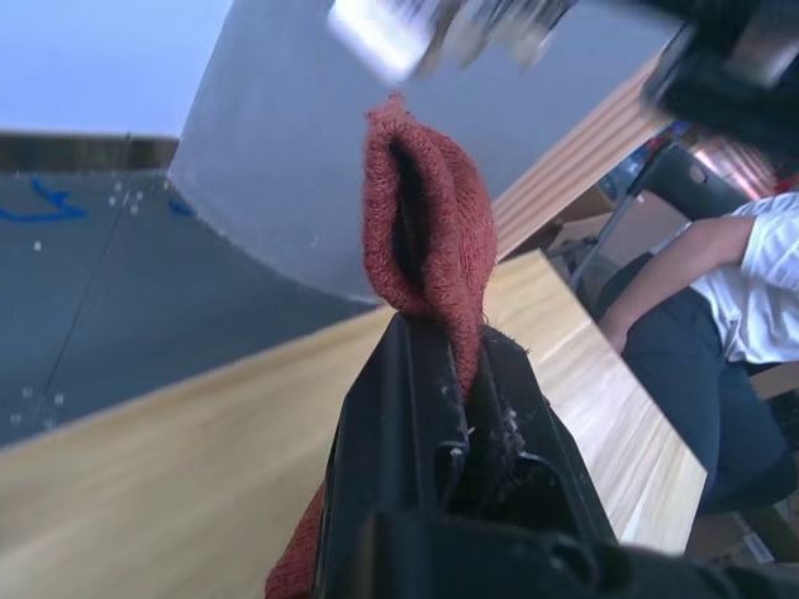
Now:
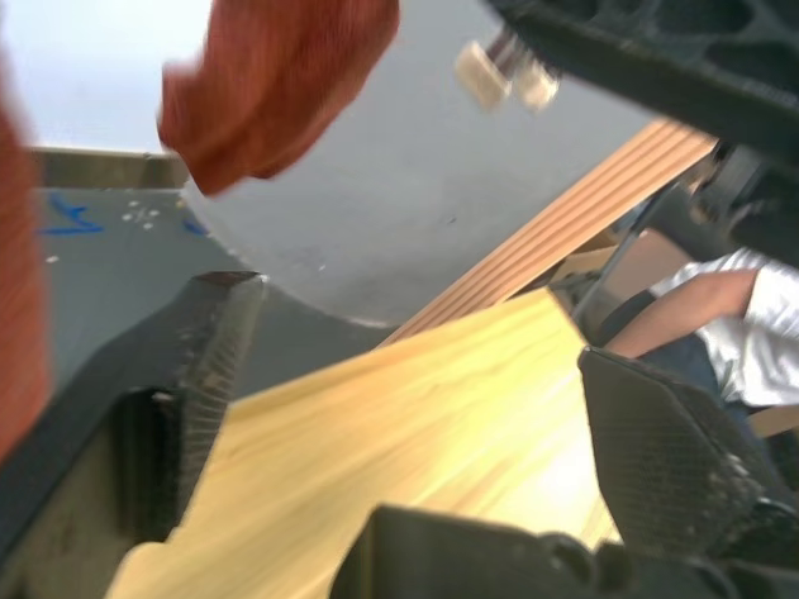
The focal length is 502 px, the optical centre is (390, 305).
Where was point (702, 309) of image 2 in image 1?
[703, 269]
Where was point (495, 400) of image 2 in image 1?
hidden
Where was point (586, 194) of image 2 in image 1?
[579, 144]
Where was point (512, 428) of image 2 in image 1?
hidden
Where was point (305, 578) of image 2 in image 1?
hidden
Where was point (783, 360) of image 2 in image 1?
[784, 315]
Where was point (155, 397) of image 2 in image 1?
on the gripper
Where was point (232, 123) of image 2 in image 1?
moved
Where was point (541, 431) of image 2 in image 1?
hidden
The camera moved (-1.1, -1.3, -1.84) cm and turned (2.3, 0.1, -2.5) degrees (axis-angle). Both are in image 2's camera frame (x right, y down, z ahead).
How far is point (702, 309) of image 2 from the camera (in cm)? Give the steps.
Match in image 1: (703, 269)
Lens distortion: small
Corrected for the turn = (703, 269) rotated by (-2.3, -0.1, 2.5) degrees = (702, 303)
Shift in y = 303 - 309 = -6 px, too small to triangulate
Depth by eye: about 101.4 cm
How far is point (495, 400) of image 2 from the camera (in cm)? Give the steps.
Match in image 1: hidden, so can't triangulate
Depth by eye: about 38.0 cm
